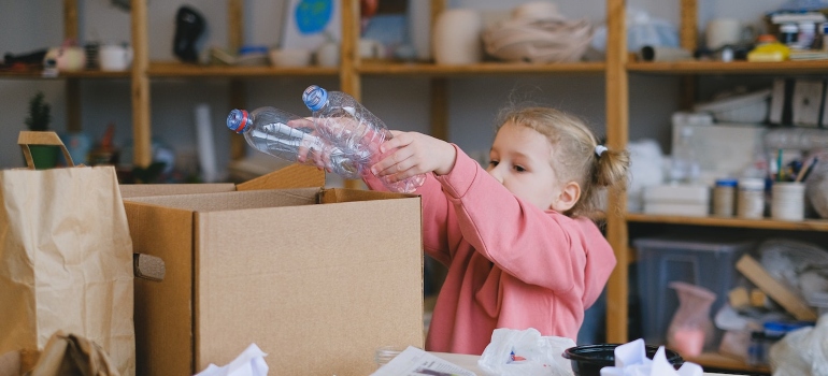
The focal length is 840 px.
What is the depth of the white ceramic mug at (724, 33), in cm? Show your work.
Edges: (705, 35), (742, 35)
Real span parallel to the image plane ≈ 12.0 cm
Span in the image = 742 − 705 = 37 px
Distance from the camera = focal length × real span ÷ span in the image = 840 × 12.0 ÷ 37 = 272.4 cm
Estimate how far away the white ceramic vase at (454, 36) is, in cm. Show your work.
Edges: (456, 8), (456, 65)
Real span parallel to the image plane ≈ 19.4 cm
Span in the image = 65 − 8 = 57 px
Distance from the camera = focal length × real span ÷ span in the image = 840 × 19.4 ÷ 57 = 285.9 cm
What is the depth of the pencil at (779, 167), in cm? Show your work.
Edges: (780, 148), (778, 181)
Real span parallel to the image plane ≈ 9.9 cm
Span in the image = √((780 − 778)² + (181 − 148)²) = 33 px
Distance from the camera = focal length × real span ÷ span in the image = 840 × 9.9 ÷ 33 = 252.0 cm
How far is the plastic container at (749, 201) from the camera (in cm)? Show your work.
Edges: (750, 178), (750, 219)
Real span parallel to the image plane ≈ 12.3 cm
Span in the image = 219 − 178 = 41 px
Distance from the camera = focal length × real span ÷ span in the image = 840 × 12.3 ÷ 41 = 252.0 cm
